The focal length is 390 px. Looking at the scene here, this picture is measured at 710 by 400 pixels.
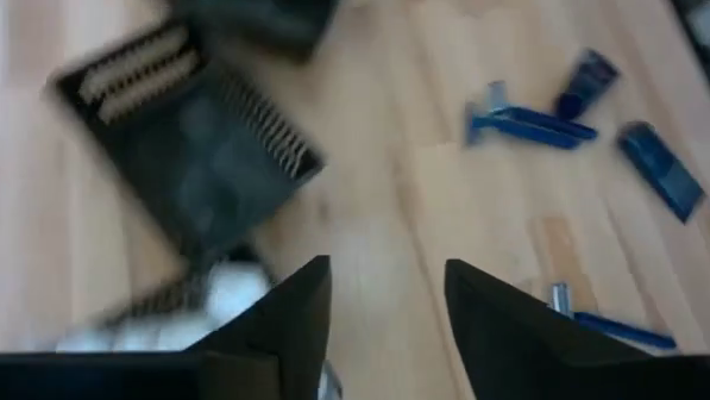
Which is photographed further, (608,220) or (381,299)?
(608,220)

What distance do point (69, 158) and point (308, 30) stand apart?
0.20 m

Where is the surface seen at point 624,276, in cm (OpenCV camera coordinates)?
(24.1, 6.8, 33.9)

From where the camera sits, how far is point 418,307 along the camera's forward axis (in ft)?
0.98

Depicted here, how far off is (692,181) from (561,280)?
0.17m

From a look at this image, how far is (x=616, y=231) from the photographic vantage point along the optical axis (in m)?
0.35

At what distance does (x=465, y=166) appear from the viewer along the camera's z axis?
343 mm

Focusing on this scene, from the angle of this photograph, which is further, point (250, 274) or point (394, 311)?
point (394, 311)

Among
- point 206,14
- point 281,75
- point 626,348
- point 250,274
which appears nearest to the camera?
point 626,348

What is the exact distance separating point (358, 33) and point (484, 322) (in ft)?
1.11

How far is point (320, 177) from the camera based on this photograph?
316 millimetres

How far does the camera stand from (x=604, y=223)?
13.83 inches

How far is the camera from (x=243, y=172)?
303mm

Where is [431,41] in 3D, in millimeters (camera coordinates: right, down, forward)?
(74, -155, 377)

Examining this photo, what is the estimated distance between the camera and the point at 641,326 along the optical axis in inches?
12.92

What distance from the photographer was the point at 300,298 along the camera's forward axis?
0.256ft

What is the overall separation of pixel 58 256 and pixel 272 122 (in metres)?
0.18

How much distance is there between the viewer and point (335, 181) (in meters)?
0.32

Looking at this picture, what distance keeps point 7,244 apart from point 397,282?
27.8 cm

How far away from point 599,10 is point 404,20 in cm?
23.3

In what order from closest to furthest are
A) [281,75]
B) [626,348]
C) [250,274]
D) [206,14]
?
[626,348] → [250,274] → [206,14] → [281,75]

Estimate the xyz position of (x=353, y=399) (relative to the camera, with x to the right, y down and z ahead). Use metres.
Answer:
(-0.001, 0.143, 0.272)

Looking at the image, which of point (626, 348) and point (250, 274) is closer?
point (626, 348)
